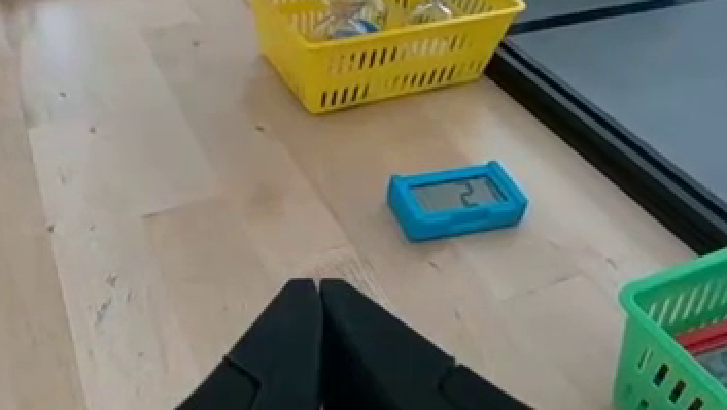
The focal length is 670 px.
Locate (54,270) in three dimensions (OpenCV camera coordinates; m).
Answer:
(-0.147, 0.032, 0.302)

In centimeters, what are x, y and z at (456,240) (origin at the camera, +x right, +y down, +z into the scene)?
(4.5, 1.7, 35.2)

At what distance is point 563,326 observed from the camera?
320 millimetres

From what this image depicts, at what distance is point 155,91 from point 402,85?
15.9 centimetres

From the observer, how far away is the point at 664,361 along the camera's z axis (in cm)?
25.4

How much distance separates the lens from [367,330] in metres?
0.086

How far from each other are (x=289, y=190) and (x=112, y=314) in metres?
0.119

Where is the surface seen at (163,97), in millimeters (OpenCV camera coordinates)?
(-128, -69, 417)

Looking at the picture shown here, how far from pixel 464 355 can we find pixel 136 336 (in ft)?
0.465

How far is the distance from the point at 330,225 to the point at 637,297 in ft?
0.479

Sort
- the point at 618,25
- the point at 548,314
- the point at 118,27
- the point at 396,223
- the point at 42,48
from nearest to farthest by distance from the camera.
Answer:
the point at 548,314
the point at 396,223
the point at 42,48
the point at 118,27
the point at 618,25

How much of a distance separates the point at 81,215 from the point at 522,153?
0.829ft

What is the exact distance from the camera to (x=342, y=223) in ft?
1.152

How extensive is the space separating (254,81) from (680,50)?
2.199 metres

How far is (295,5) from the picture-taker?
1.518 ft

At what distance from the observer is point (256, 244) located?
33.2 cm

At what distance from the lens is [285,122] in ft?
1.346

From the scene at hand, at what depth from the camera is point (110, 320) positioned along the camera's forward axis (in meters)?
0.287

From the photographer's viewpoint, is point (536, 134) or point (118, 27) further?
point (118, 27)

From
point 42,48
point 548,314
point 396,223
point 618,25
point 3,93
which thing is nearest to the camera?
point 548,314

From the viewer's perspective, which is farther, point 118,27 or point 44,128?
point 118,27

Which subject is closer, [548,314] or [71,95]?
[548,314]

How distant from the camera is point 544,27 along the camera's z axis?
2344 mm
